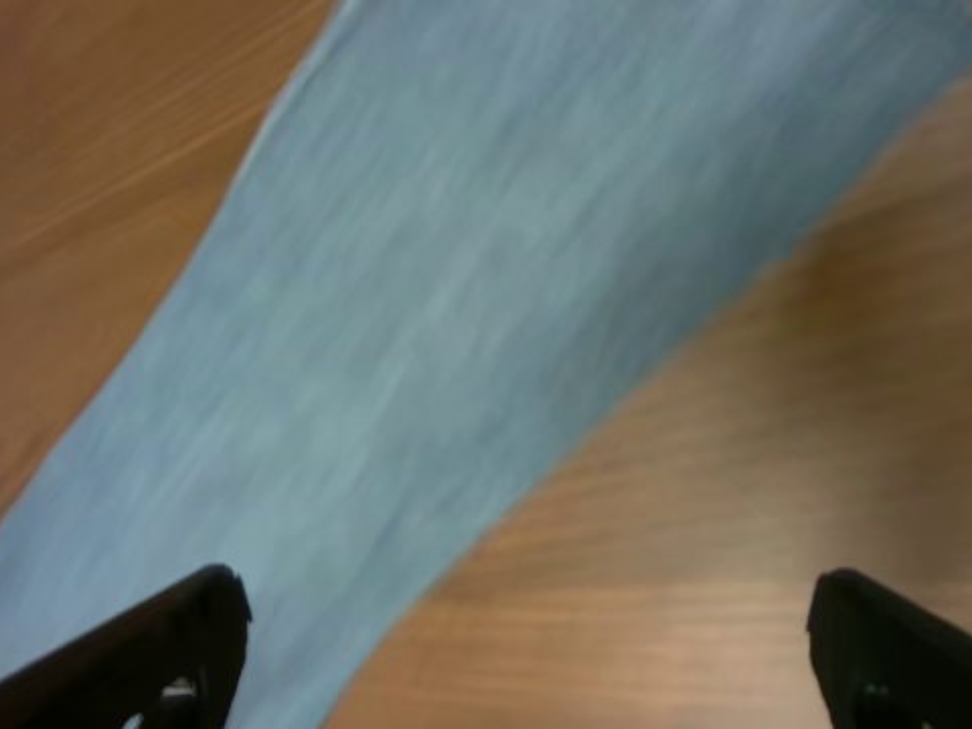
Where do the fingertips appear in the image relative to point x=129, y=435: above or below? below
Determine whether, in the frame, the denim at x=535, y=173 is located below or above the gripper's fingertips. above
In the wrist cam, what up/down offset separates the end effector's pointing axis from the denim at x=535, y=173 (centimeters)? up by 3.7 cm
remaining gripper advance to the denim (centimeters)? 15.7 cm
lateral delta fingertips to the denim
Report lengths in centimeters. right by 0.2 cm
